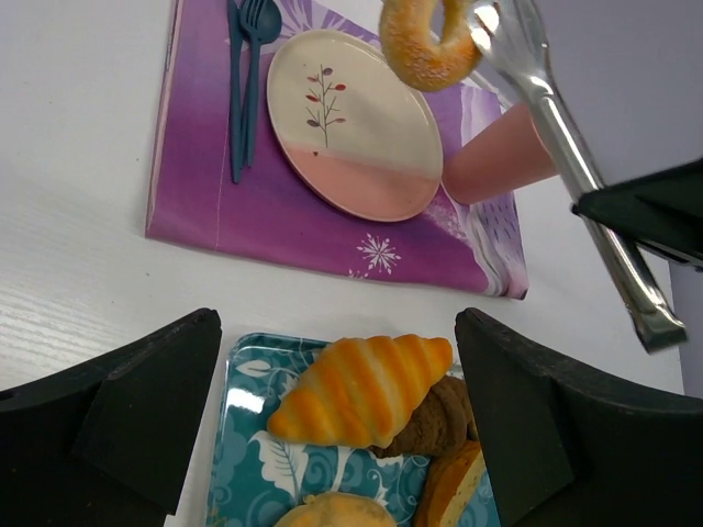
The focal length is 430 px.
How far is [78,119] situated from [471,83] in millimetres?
485

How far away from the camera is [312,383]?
0.982 ft

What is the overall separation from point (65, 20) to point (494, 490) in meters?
0.39

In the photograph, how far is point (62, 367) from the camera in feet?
0.82

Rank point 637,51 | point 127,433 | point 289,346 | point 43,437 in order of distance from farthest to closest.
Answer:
point 637,51 > point 289,346 > point 127,433 > point 43,437

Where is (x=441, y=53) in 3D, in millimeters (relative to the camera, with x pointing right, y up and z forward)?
(59, 149, 293)

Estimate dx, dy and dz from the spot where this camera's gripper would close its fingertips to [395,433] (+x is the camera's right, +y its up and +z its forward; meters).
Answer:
(0.035, -0.098, 0.149)

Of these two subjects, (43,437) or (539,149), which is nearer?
(43,437)

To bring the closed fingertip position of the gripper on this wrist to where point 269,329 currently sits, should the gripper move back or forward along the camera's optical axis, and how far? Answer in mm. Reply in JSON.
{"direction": "forward", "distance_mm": 179}

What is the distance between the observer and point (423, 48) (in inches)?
11.37

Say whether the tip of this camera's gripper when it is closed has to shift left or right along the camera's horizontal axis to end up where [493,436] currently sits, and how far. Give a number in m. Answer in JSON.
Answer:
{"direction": "right", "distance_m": 0.043}

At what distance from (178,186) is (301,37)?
210 mm

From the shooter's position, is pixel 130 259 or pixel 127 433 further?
pixel 130 259

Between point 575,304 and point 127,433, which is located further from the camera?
point 575,304

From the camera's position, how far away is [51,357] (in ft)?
0.81

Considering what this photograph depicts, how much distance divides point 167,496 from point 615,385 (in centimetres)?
10.8

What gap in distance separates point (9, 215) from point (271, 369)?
0.628ft

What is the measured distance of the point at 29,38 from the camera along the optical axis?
11.28 inches

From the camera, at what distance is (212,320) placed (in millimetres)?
144

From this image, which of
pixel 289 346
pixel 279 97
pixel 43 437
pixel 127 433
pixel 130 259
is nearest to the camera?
pixel 43 437

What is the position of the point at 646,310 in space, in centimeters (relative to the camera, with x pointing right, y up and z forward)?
(18.9, -2.6, 27.5)

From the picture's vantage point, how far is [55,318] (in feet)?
0.83

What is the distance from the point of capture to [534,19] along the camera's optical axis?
283mm

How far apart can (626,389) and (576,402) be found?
1.2cm

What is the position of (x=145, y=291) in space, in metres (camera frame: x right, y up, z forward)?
(-0.140, -0.015, 0.286)

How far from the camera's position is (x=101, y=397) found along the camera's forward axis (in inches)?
3.16

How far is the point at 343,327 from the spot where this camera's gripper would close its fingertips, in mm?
220
